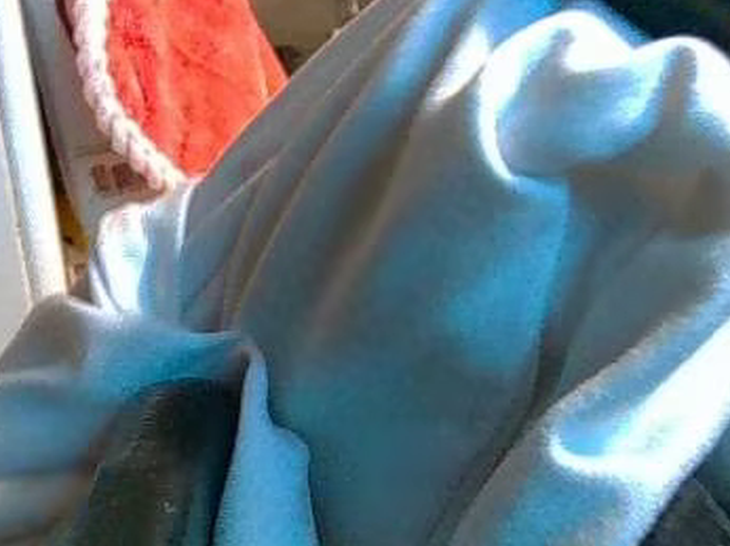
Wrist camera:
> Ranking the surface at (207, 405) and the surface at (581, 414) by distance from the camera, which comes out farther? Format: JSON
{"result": "surface at (207, 405)"}
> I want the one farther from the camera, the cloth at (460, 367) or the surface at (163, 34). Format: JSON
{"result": "surface at (163, 34)"}
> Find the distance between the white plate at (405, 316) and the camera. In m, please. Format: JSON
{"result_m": null}
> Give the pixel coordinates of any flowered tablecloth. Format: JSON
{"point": null}
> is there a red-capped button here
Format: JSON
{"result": false}
